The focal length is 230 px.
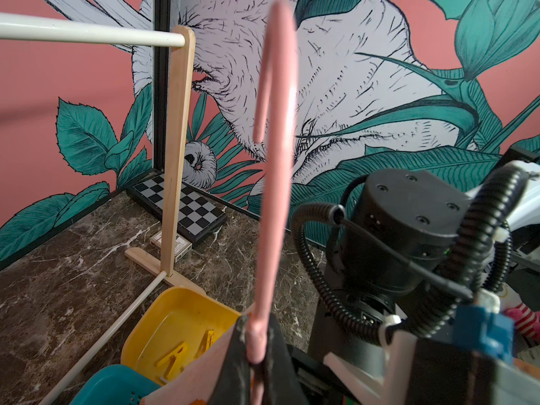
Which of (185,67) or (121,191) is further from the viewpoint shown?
(121,191)

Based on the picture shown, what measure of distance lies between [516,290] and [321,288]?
0.936m

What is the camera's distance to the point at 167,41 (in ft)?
0.776

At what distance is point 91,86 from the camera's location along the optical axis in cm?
50.3

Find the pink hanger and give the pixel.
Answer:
(274, 175)

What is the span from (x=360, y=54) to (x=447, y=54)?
0.561ft

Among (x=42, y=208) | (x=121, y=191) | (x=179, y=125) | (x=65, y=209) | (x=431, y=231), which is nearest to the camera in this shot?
(x=431, y=231)

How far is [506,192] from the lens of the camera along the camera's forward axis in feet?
0.327

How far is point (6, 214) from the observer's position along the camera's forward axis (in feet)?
1.393

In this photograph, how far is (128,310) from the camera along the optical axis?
16.43 inches

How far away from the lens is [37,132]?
16.86 inches

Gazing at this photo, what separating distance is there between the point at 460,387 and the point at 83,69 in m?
0.705

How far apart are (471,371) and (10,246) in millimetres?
734

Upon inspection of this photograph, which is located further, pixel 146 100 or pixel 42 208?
pixel 146 100

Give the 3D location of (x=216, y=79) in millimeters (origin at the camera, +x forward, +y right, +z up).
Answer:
(671, -166, 352)

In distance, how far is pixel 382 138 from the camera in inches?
24.24

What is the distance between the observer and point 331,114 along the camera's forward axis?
0.621m

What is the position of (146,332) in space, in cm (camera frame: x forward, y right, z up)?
(39.6, -22.4, -21.9)
